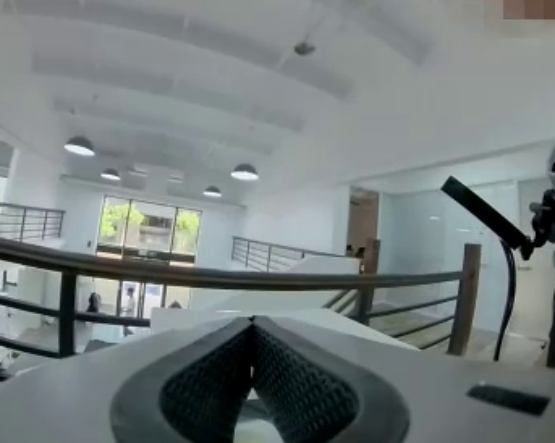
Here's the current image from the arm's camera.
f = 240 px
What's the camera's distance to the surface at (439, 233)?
From where the picture was taken, the surface at (439, 233) is about 4.3 meters away.
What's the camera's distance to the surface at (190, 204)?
From where the picture was taken, the surface at (190, 204) is about 7.1 meters away.
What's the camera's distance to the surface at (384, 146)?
From where the picture was taken, the surface at (384, 146) is about 3.3 meters away.
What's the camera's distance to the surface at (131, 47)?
From where the picture was taken, the surface at (131, 47) is about 2.9 meters away.
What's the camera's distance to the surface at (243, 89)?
From where the picture was taken, the surface at (243, 89) is about 4.2 meters away.
